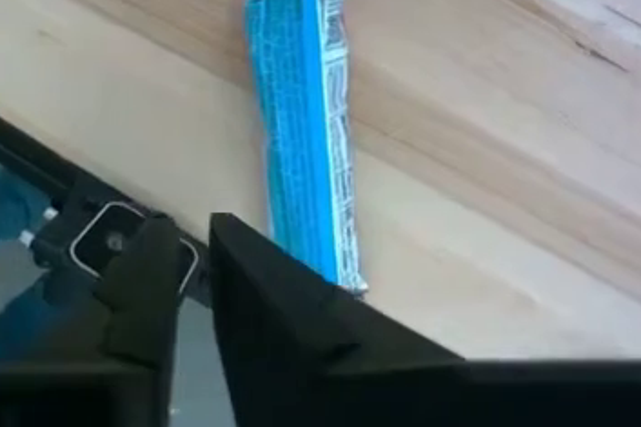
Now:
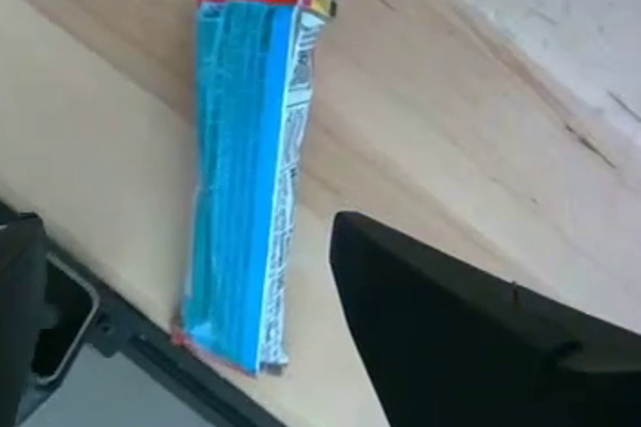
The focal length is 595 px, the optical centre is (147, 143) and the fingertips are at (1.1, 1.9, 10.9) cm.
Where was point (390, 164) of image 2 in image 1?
[425, 100]
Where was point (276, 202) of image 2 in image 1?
[331, 145]
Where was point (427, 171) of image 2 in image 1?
[460, 101]
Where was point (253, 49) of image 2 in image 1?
[290, 21]
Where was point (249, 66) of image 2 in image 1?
[289, 34]
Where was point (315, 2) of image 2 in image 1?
out of view
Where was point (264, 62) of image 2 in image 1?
[300, 29]
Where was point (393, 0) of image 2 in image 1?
out of view
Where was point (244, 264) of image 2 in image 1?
[313, 203]
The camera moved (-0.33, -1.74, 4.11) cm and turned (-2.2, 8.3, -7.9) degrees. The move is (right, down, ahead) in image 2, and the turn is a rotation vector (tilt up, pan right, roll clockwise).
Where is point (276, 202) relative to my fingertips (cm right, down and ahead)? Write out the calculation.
Match in image 1: (331, 145)
Lens distortion: small
Without the rotation = (331, 145) rotated by (2.2, -8.3, 7.9) degrees = (240, 141)
Shift in y = 141 - 202 = -61 px
Pixels from centre = 141 - 143 = -2 px
Depth = (focal length · move down - pixels from centre · move ahead) / shift = (595 · (-1.74) - (-2) · 4.11) / (-61) = (-1035.3 - (-8.22)) / (-61) = -1027.08 / (-61) = 16.8 cm
Right of the camera = (x - centre x) · depth / focal length = (276 - 147) · 16.8 / 595 = 3.6 cm
Down from the camera = (y - centre y) · depth / focal length = (202 - 143) · 16.8 / 595 = 1.7 cm
From the fingertips = (right, down, depth) - fingertips = (3.6, 1.7, 16.8) - (1.1, 1.9, 10.9) = (2.5, -0.2, 5.9) cm
Between the fingers? no
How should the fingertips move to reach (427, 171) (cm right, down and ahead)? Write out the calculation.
Match in image 1: (460, 101)
Lens distortion: small
Without the rotation = (460, 101) rotated by (2.2, -8.3, 7.9) degrees = (362, 117)
Shift in x = 362 - 427 = -65 px
Pixels from centre = 362 - 147 = 215 px
Depth = (focal length · move right - pixels from centre · move ahead) / shift = (595 · (-0.33) - 215 · 4.11) / (-65) = (-196.35 - 883.65) / (-65) = -1080 / (-65) = 16.6 cm
Right of the camera = (x - centre x) · depth / focal length = (427 - 147) · 16.6 / 595 = 7.8 cm
Down from the camera = (y - centre y) · depth / focal length = (171 - 143) · 16.6 / 595 = 0.8 cm
From the fingertips = (right, down, depth) - fingertips = (7.8, 0.8, 16.6) - (1.1, 1.9, 10.9) = (6.7, -1.1, 5.7) cm
Between the fingers? no
